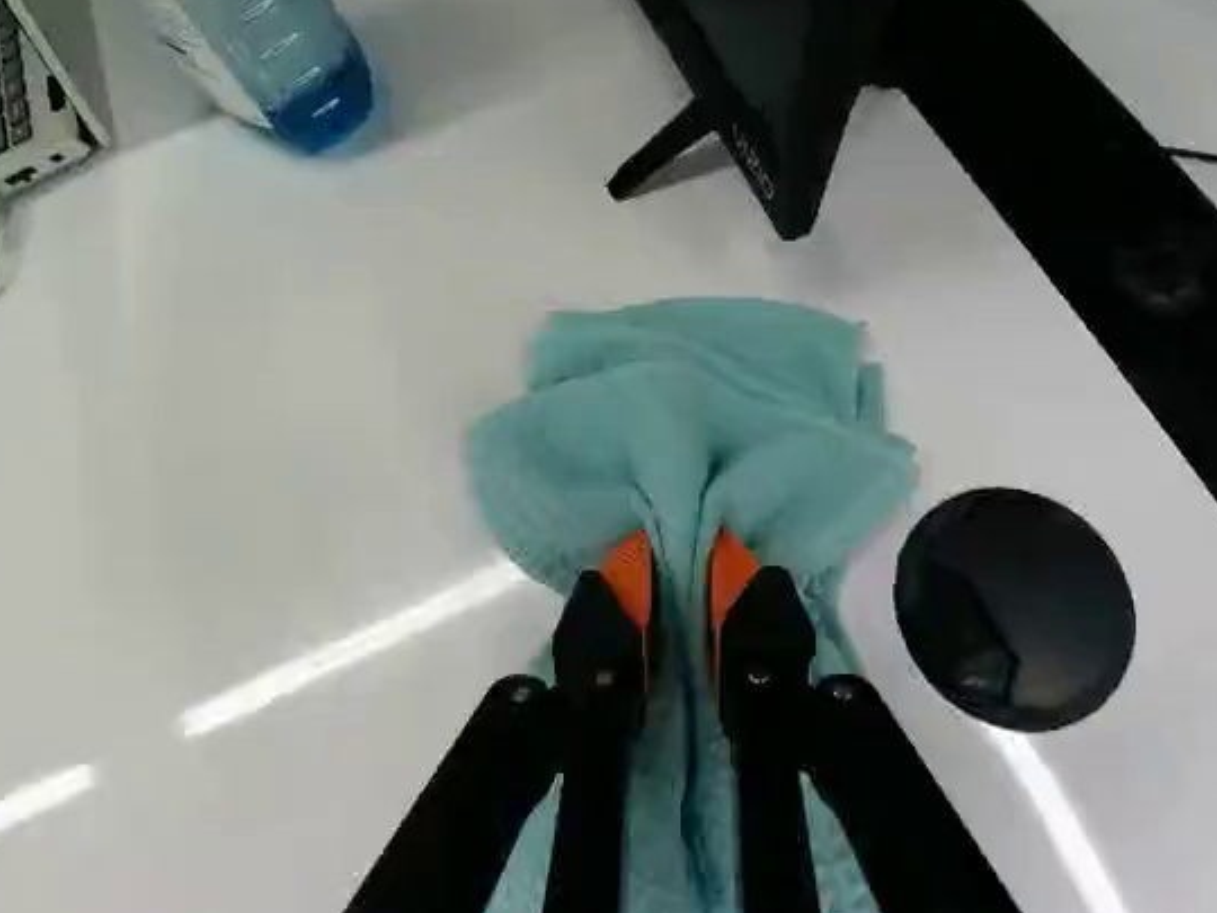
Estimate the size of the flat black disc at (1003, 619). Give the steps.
Physical span ≈ 8.9 cm
Opposite edges: (935, 688), (1095, 528)
Apparent span = √((1095 - 935)² + (688 - 528)²) = 226 px
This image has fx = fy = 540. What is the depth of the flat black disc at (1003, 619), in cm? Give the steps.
Depth = focal length · physical span / apparent span = 540 · 8.9 / 226 = 21.3 cm
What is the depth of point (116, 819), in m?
0.19
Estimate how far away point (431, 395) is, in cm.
23.1
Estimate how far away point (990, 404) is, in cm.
22.3
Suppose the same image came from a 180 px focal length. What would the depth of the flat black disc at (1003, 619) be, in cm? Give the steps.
Depth = focal length · physical span / apparent span = 180 · 8.9 / 226 = 7.1 cm
